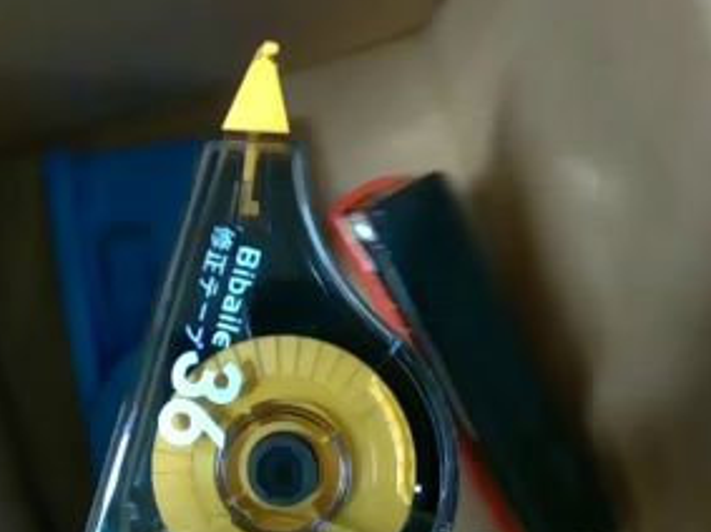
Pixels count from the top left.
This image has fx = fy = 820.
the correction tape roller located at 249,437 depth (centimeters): 8.3
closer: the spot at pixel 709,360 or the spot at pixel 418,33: spot at pixel 709,360
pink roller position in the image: no pink roller in view
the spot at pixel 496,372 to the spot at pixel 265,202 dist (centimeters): 10.9
